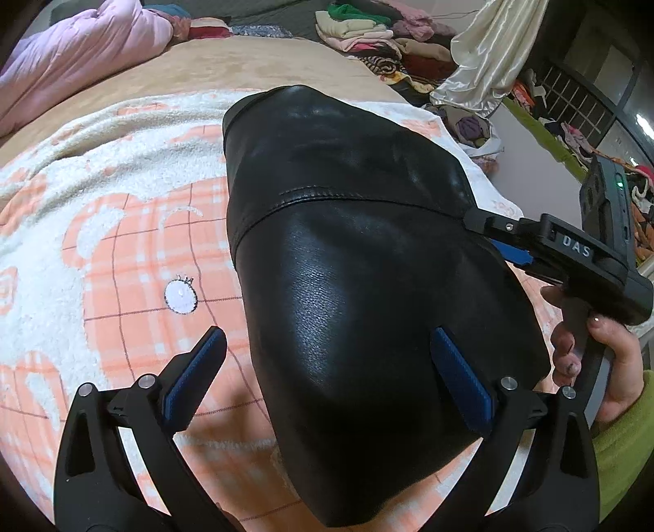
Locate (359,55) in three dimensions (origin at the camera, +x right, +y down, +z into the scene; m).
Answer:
(0.185, -1.150, 1.048)

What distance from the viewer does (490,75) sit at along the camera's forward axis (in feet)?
3.293

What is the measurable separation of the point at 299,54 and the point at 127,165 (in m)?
0.932

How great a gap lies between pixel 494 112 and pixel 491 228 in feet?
5.961

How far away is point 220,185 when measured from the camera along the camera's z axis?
229 mm

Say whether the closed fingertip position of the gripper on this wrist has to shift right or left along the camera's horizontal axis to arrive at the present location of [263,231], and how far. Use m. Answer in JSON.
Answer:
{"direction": "left", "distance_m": 0.028}

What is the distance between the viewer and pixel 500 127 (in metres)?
1.226

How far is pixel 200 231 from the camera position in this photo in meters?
0.194

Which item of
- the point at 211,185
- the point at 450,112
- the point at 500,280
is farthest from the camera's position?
the point at 450,112

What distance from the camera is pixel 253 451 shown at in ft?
0.383

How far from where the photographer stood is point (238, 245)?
0.120 m

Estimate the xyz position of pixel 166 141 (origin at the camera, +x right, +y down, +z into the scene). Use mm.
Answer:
(-200, -150, 241)

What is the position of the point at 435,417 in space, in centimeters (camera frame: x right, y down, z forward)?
(4.6, 6.4, 8.4)

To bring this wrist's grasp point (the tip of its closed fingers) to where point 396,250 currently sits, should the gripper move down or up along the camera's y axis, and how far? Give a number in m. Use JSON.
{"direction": "up", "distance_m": 0.040}

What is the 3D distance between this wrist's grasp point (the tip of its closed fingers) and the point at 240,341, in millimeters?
64

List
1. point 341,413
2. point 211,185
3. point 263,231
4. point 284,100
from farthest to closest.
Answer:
point 211,185, point 284,100, point 263,231, point 341,413

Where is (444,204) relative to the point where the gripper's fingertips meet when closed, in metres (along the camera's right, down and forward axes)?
(0.080, -0.075, 0.024)

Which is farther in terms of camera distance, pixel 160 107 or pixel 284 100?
pixel 160 107

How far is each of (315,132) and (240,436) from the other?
0.634 ft

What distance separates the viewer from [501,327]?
11.6 cm

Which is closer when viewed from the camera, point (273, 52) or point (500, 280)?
point (500, 280)

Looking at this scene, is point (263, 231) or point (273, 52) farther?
point (273, 52)

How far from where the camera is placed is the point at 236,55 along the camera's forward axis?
60.5 centimetres

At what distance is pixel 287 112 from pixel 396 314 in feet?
0.485

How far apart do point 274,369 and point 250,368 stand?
0.070 meters

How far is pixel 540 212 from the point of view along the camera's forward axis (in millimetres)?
1131

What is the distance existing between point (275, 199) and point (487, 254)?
134mm
